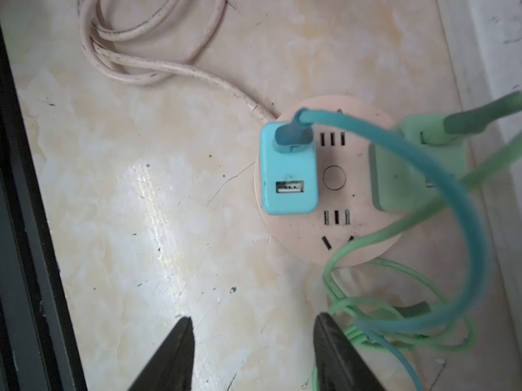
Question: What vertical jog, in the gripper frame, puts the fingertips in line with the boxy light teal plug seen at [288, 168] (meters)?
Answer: up 0.041 meters

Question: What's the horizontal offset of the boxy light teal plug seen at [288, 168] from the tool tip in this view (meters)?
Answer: right 0.014 meters

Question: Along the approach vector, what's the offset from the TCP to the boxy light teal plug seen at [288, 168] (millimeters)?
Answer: 45 millimeters

